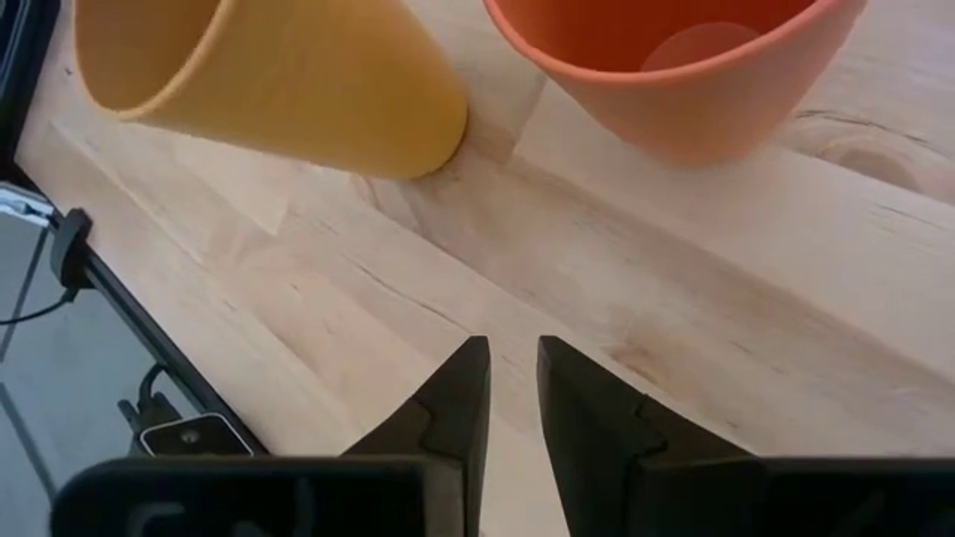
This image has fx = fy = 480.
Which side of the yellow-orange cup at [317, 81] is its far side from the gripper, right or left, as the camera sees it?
left

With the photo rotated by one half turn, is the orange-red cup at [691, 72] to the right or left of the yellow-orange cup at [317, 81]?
left

